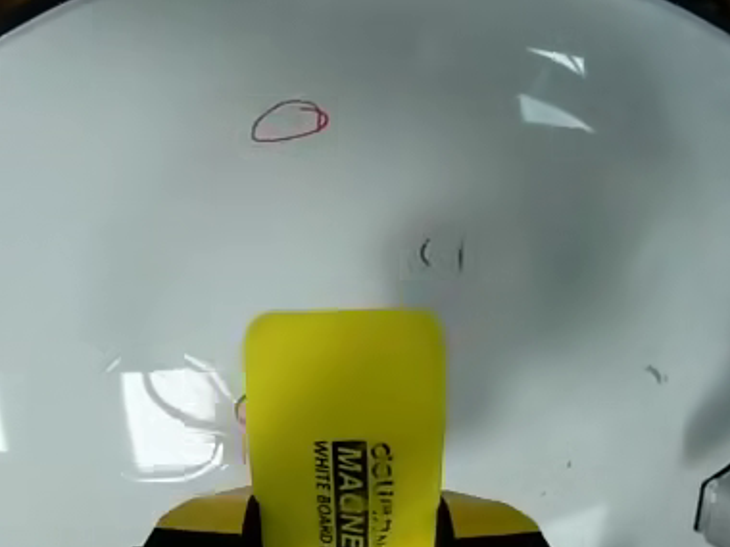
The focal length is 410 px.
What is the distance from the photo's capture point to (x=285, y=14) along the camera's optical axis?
0.21 meters

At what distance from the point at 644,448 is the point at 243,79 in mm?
349

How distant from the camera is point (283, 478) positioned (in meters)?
0.08

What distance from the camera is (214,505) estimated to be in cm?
7.7

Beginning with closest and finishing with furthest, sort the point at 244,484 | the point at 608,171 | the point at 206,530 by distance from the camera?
the point at 206,530 < the point at 244,484 < the point at 608,171

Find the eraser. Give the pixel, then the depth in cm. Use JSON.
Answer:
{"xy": [342, 465], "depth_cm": 8.3}

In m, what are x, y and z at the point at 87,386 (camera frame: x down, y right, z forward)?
(0.064, -0.167, 0.194)

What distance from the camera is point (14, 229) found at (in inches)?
7.74

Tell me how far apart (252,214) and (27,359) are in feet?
0.59

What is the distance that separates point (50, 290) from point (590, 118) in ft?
1.17

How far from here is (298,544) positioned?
80 mm

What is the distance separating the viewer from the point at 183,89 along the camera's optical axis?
0.21 meters

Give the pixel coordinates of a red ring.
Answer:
(291, 125)

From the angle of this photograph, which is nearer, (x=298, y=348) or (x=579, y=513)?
(x=298, y=348)

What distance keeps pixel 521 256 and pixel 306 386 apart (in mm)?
164

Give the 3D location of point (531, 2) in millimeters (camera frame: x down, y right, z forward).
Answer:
(-195, 117, 222)

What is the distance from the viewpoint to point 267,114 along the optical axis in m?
0.21

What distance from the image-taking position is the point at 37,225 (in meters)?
0.20
